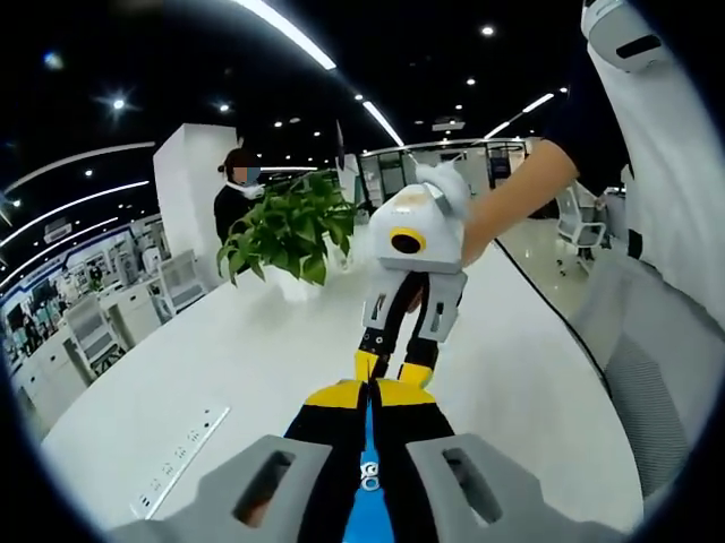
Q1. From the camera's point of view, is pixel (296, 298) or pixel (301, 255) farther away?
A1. Pixel (296, 298).

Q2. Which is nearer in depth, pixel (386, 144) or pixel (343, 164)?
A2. Pixel (343, 164).

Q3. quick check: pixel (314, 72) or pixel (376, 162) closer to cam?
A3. Pixel (314, 72).

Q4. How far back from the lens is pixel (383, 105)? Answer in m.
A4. 3.8 m.

